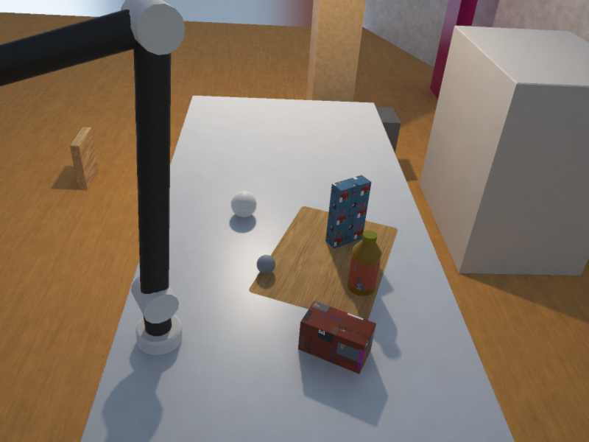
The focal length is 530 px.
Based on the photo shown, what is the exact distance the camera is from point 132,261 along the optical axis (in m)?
2.163

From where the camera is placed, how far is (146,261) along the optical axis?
880mm

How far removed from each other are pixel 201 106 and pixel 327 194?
72.4 cm

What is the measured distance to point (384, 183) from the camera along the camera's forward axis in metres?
1.555

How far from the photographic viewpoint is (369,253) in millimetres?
1088

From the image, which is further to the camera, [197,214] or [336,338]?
[197,214]

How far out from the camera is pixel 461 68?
223.7 cm

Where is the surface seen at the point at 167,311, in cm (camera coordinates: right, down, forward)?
(-22.6, 16.1, 93.7)

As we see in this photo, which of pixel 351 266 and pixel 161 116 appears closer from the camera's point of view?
pixel 161 116

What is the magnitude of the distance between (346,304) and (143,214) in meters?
0.488

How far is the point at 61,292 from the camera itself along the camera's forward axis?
198.8 centimetres

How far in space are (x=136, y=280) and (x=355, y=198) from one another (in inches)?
21.00

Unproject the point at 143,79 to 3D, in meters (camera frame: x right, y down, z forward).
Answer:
(-0.205, -0.193, 0.717)

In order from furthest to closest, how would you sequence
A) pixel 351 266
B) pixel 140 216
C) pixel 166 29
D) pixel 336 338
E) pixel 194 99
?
pixel 194 99
pixel 351 266
pixel 336 338
pixel 140 216
pixel 166 29

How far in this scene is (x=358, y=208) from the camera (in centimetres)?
125.1

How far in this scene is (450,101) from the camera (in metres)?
2.359

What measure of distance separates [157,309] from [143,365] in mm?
121
